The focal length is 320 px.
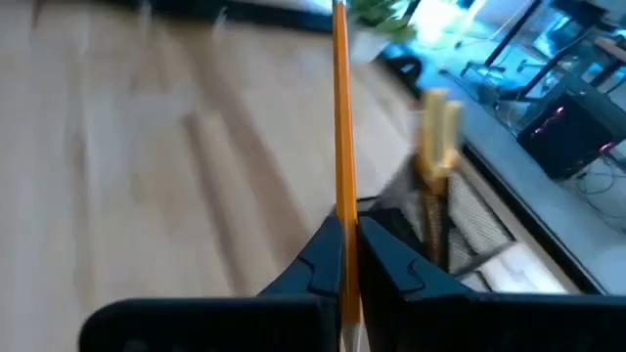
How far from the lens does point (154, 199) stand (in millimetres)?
279

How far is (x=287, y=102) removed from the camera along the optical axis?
0.444 m

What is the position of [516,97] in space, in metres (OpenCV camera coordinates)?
(1.938, -0.775, 3.102)

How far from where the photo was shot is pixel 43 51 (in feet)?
1.141

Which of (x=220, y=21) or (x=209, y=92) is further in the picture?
(x=220, y=21)

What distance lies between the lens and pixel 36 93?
30.9 cm

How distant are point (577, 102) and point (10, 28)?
3069 mm

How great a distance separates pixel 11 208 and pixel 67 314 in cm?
9.7

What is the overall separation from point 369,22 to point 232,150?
1.093ft

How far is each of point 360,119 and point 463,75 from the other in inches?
125.64

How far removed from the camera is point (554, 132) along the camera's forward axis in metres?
2.516

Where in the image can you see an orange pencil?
(340, 116)

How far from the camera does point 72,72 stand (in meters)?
0.342

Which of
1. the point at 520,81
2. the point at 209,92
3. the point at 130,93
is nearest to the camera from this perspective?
the point at 130,93

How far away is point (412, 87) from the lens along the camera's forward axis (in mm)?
595

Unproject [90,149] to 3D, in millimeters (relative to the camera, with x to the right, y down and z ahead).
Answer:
(-212, -25, 290)

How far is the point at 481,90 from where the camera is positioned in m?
3.085

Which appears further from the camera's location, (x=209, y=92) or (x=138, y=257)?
(x=209, y=92)
